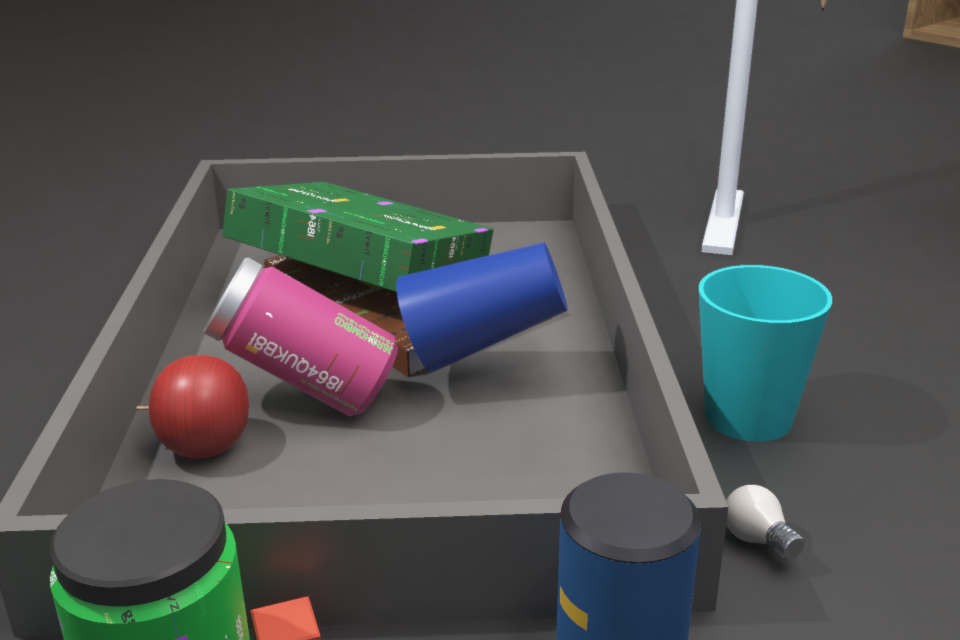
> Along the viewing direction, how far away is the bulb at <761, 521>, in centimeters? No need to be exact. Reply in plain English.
The z-distance from the camera to the bulb at <761, 521> is 64 cm.
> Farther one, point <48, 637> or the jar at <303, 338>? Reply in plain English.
Seen from the camera, of point <48, 637> and the jar at <303, 338> the further one is the jar at <303, 338>.
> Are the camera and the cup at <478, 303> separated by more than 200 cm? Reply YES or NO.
NO.
